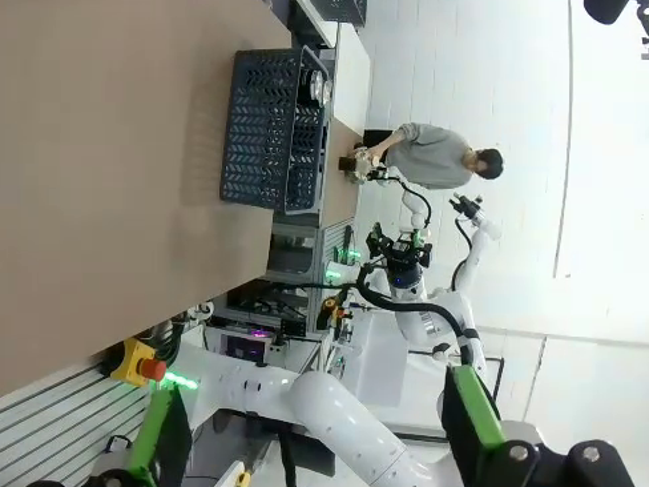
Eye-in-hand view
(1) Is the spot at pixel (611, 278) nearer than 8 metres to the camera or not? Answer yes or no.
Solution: Yes
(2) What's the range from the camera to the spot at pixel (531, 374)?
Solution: Roughly 403.9 centimetres.
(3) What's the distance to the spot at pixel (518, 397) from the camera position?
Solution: Approximately 406.6 centimetres.
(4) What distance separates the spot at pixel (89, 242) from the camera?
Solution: About 50.9 centimetres.
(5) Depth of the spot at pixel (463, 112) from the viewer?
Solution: About 415.3 centimetres.
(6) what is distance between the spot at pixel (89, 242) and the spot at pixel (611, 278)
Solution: Close to 444.4 centimetres.
